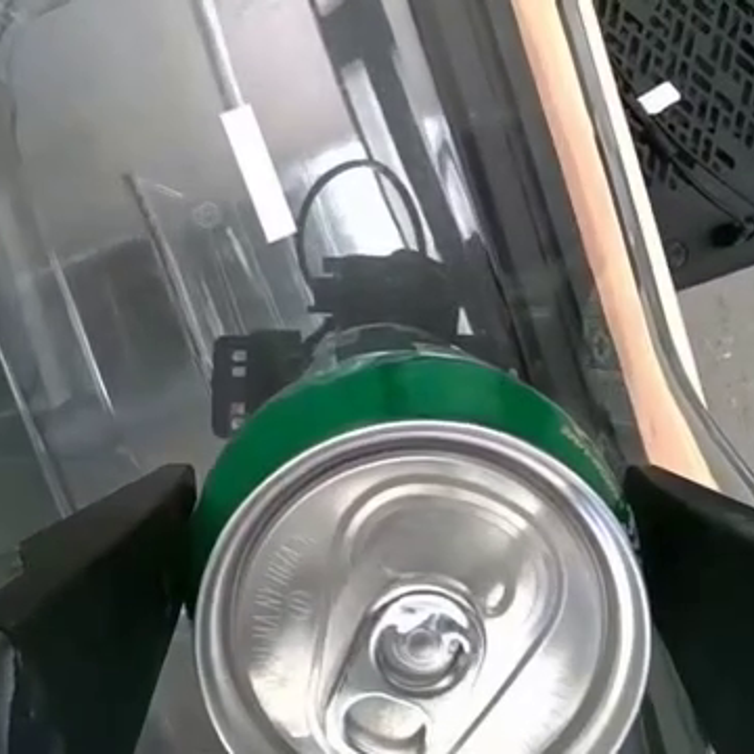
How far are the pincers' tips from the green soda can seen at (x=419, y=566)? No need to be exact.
1 inch.
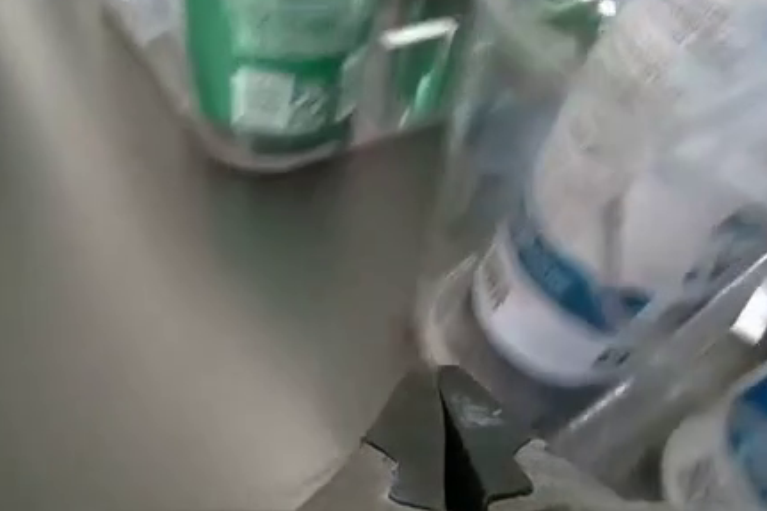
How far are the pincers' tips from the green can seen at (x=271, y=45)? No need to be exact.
5 inches.
